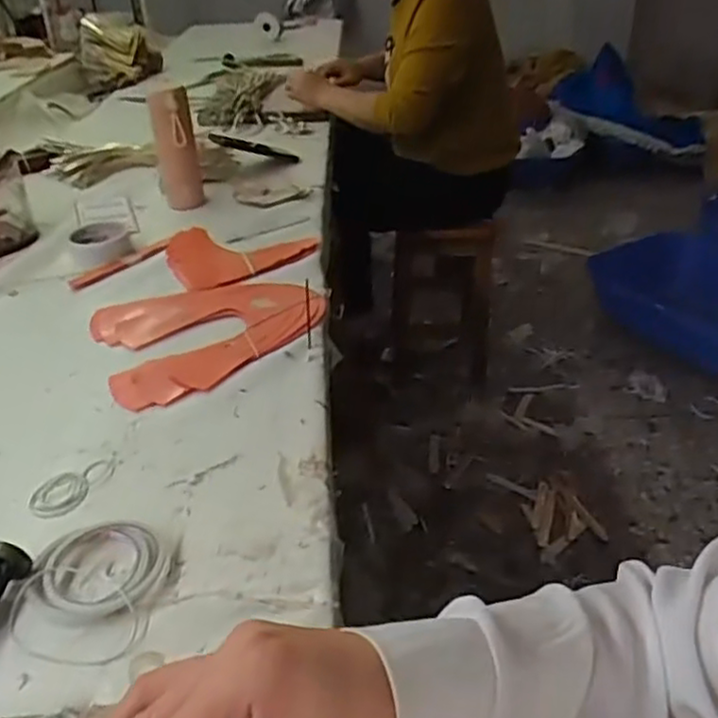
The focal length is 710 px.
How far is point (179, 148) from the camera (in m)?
1.131
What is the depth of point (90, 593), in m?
0.536
